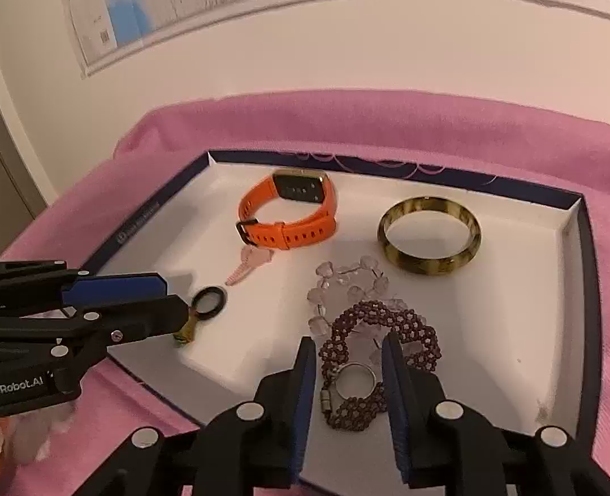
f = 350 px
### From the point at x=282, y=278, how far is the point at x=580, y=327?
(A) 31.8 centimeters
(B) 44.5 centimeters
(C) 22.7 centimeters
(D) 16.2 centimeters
(D) 16.2 centimeters

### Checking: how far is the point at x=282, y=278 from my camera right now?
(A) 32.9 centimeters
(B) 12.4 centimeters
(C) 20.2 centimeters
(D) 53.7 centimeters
(C) 20.2 centimeters

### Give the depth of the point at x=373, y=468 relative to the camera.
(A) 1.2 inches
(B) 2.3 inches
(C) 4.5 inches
(C) 4.5 inches

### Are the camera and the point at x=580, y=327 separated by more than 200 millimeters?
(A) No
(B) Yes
(A) No

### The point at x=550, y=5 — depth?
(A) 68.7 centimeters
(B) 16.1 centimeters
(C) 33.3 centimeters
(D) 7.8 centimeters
(B) 16.1 centimeters

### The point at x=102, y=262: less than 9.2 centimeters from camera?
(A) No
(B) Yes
(A) No

